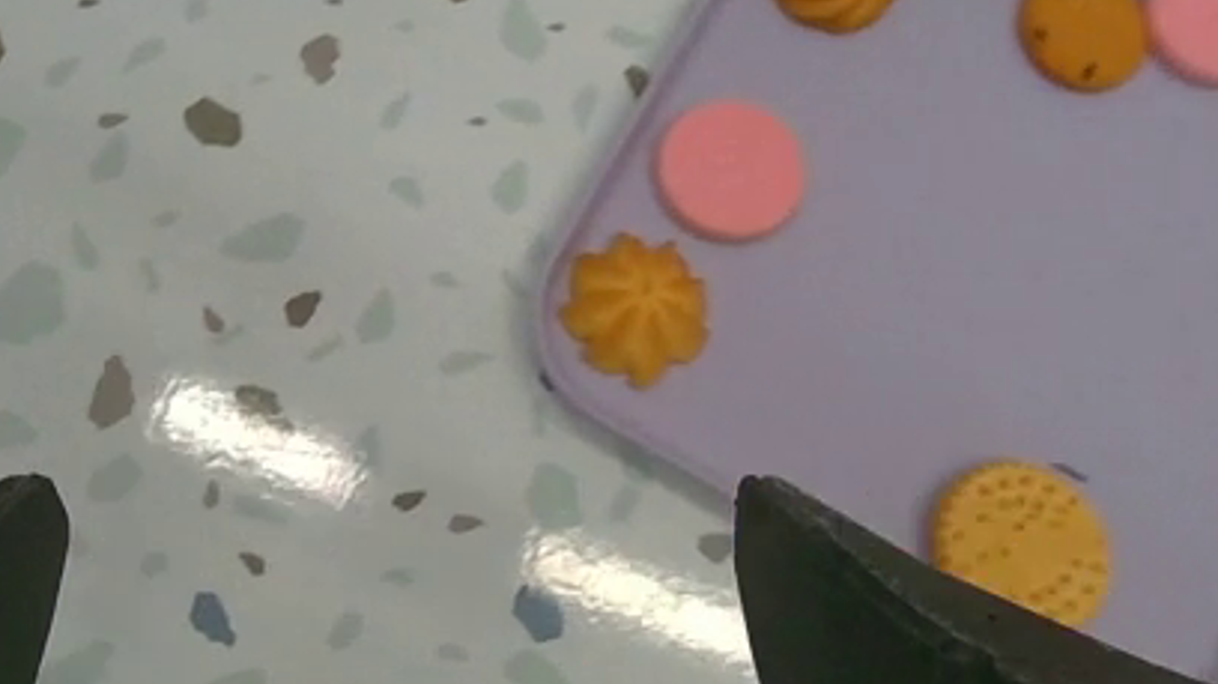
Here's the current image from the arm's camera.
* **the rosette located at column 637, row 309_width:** 3.9 centimetres.
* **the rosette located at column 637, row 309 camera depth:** 32.6 centimetres.
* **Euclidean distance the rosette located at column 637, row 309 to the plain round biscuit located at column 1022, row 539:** 11.9 centimetres.
